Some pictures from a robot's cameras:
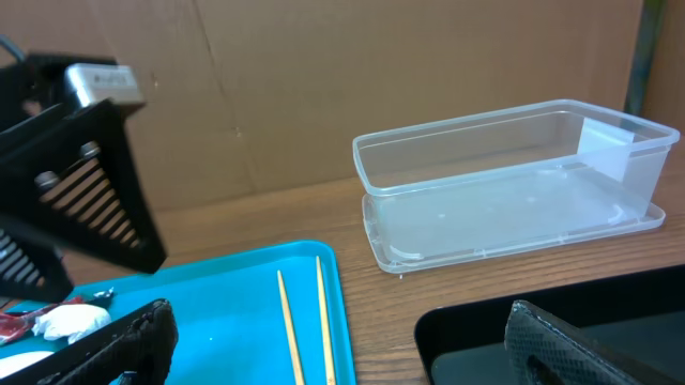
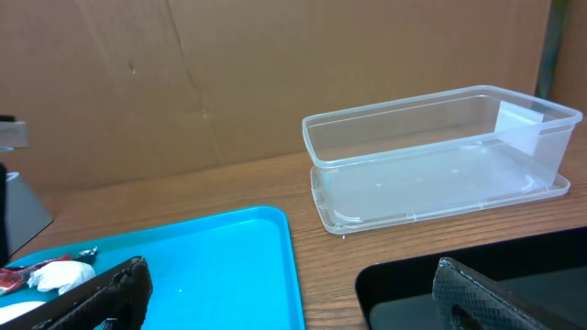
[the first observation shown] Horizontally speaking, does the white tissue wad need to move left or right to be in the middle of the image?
right
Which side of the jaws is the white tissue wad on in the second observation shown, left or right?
left
